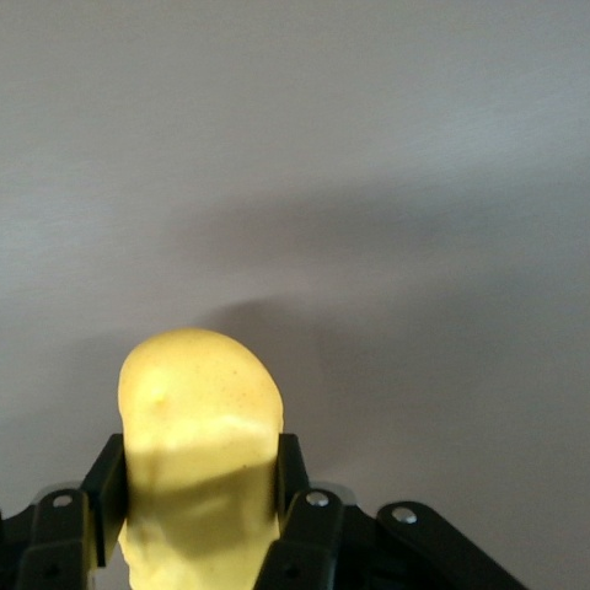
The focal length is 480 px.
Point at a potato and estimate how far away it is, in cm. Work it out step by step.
Pixel: (199, 449)
Opposite edges: (125, 459), (275, 459)
Size in pixels = 275 − 125 = 150 px
Actual size ≈ 4.4 cm
Depth = focal length × actual size ÷ size in pixels = 480 × 4.4 ÷ 150 = 14.1 cm
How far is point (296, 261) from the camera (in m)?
0.218
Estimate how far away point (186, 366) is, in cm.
14.2
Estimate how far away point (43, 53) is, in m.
0.204
